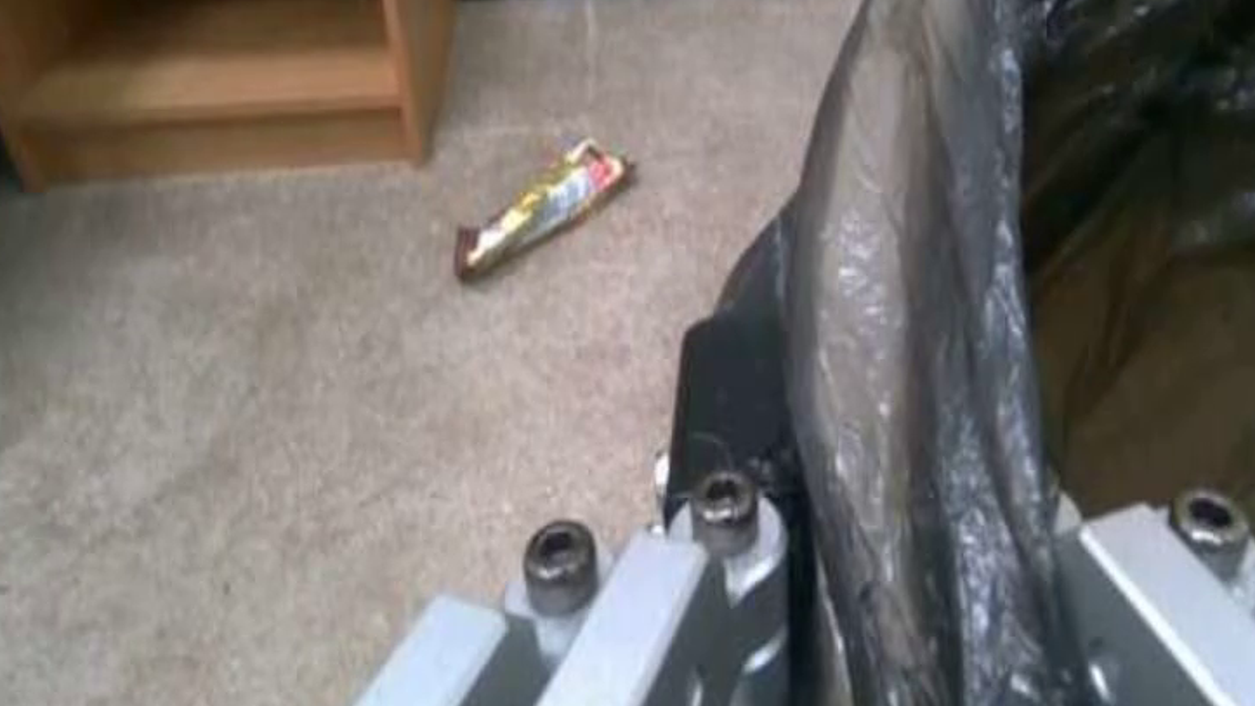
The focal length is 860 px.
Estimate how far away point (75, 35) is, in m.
0.922
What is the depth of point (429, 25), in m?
0.970
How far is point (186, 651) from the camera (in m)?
0.574
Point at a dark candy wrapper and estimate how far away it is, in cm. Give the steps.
Pixel: (544, 207)
Endpoints: (455, 273), (615, 155)
Size in pixels = sqrt((615 - 455)**2 + (273 - 155)**2) = 199 px
True size ~ 19.3 cm
Depth = focal length * true size / size in pixels = 860 * 19.3 / 199 = 83.4 cm
